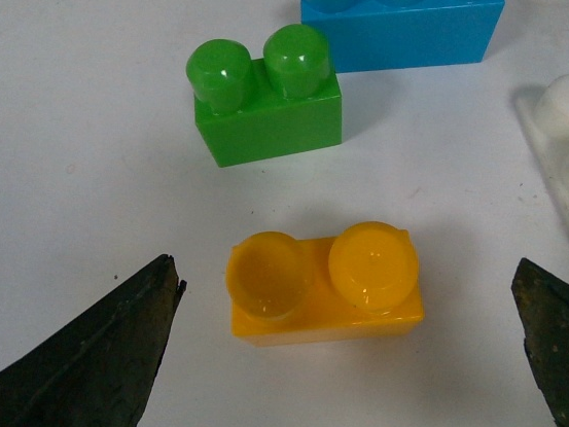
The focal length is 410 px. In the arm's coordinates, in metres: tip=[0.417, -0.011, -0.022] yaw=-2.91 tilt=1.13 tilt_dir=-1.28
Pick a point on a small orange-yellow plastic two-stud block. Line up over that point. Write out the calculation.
Small orange-yellow plastic two-stud block: pixel (349, 286)
Spot straight below the gripper: (344, 310)
Gap right in the picture ≈ 0.002 m
Gap up in the picture ≈ 0.003 m
Picture right, in the arm's axes = (cos(yaw), sin(yaw)) = (cos(-2.91), sin(-2.91)) = (-0.973, -0.230)
Picture up, in the arm's axes = (-sin(yaw), cos(yaw)) = (0.230, -0.973)
Move = gap right × picture right + gap up × picture up = 0.002 × (-0.973, -0.230) + 0.003 × (0.230, -0.973) = (-0.001, -0.003) m
Target = tip + move = (0.417, -0.011) + (-0.001, -0.003) = (0.416, -0.014) m
Length of the move = √((-0.001)² + (-0.003)²) = 0.003 m
Lined up already (within 0.02 m)? 0.003 < 0.02, so yes
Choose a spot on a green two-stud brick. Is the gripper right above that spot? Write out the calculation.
Green two-stud brick: pixel (274, 106)
Spot straight below the gripper: (344, 310)
Gap right in the picture ≈ -0.024 m
Gap up in the picture ≈ 0.084 m
Picture right, in the arm's axes = (cos(yaw), sin(yaw)) = (cos(-2.91), sin(-2.91)) = (-0.973, -0.230)
Picture up, in the arm's axes = (-sin(yaw), cos(yaw)) = (0.230, -0.973)
Move = gap right × picture right + gap up × picture up = -0.024 × (-0.973, -0.230) + 0.084 × (0.230, -0.973) = (0.043, -0.076) m
Target = tip + move = (0.417, -0.011) + (0.043, -0.076) = (0.460, -0.087) m
Length of the move = √(0.043² + (-0.076)²) = 0.087 m
Lined up (within 0.02 m)? 0.087 ≥ 0.02, so no
